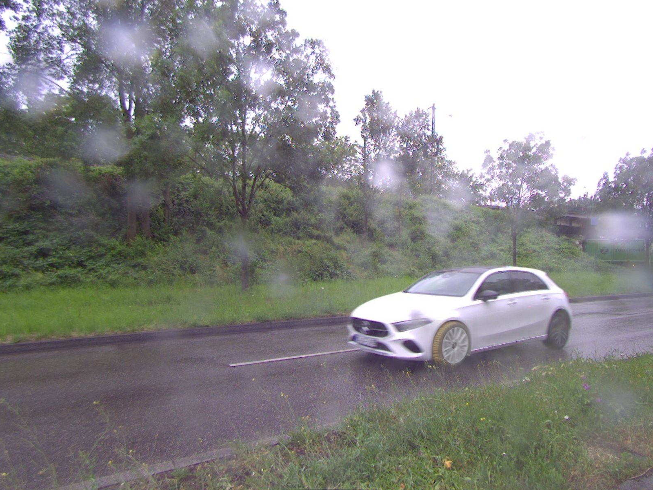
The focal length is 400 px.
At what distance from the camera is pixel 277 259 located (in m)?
17.8

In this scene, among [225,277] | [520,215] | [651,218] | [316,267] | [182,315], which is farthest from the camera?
[651,218]

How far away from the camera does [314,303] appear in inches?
431

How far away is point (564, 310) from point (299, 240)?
14486mm

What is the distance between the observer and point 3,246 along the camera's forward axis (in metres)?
14.2

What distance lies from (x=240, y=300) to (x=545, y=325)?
327 inches

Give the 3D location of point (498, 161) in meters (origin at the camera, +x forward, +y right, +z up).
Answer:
(20.19, 8.68, 4.03)

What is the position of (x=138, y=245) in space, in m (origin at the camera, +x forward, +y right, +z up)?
(16.53, -7.69, -0.01)

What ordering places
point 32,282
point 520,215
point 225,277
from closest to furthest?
1. point 32,282
2. point 225,277
3. point 520,215

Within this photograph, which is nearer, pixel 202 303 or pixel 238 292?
pixel 202 303

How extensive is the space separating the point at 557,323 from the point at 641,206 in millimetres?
31666

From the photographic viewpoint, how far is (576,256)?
101 ft

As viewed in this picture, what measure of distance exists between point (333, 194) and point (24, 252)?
58.7 feet

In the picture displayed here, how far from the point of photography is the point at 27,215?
16.7m

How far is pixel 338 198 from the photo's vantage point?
25.4 metres

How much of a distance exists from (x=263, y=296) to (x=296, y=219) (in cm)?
949

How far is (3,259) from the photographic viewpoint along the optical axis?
13.6 m

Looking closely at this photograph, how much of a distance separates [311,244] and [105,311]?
478 inches

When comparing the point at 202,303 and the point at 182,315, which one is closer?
the point at 182,315

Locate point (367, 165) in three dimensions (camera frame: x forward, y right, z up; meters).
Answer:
(23.54, 2.38, 4.44)

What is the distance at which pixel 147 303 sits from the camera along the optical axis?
11.0 metres

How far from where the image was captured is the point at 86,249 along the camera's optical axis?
15.7 metres

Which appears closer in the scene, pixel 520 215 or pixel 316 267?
pixel 316 267
